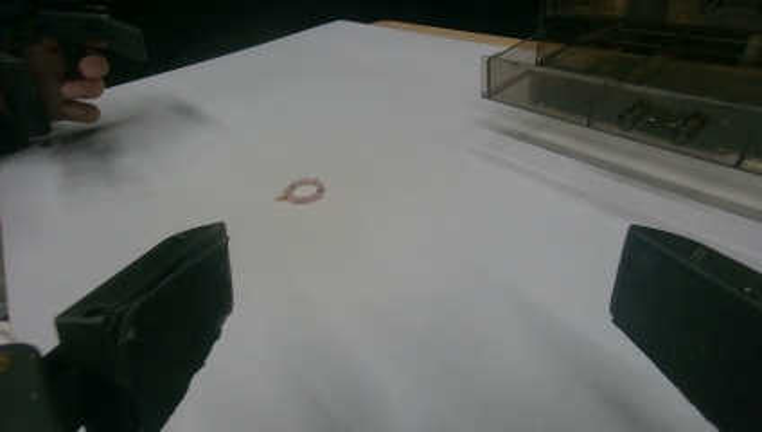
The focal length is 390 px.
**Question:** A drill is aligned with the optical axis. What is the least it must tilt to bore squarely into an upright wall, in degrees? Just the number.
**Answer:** 38

